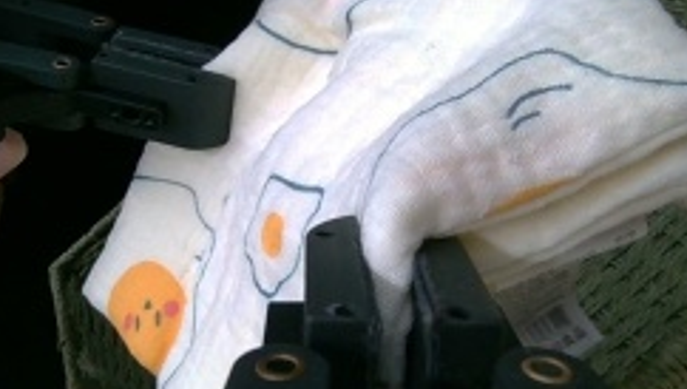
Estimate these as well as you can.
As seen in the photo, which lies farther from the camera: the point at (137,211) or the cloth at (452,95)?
point at (137,211)
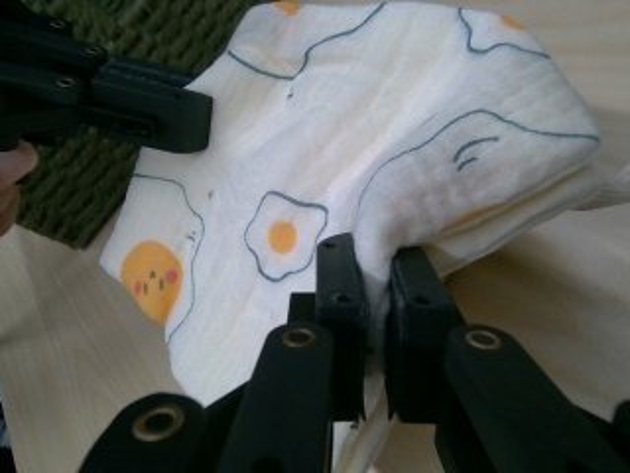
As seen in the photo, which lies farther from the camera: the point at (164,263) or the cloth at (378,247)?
point at (164,263)
